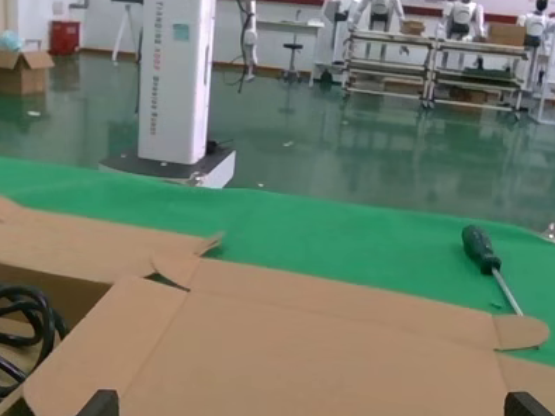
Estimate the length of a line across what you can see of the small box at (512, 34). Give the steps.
Physical size ~ 37.2 cm
Edges: (490, 33), (525, 36)
Size in pixels = sqrt((525 - 490)**2 + (36 - 33)**2) = 35 px
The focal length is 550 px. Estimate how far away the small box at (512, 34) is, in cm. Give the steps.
Distance = focal length * physical size / size in pixels = 550 * 37.2 / 35 = 584.6 cm
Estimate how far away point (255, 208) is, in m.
0.762
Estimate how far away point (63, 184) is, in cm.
78.1
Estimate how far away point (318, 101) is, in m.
5.874
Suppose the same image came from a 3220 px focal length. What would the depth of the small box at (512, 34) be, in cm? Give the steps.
Distance = focal length * physical size / size in pixels = 3220 * 37.2 / 35 = 3422.4 cm
